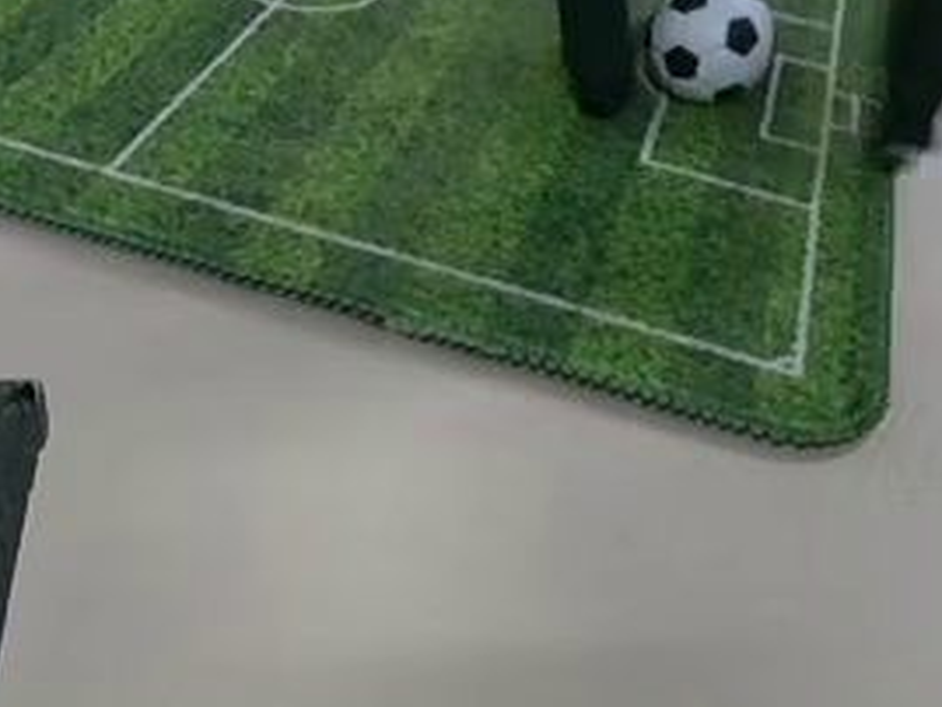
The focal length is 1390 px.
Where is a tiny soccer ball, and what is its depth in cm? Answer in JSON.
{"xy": [712, 29], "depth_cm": 25.3}
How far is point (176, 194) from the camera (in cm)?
21.0
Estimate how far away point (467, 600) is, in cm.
16.1
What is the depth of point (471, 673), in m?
0.152
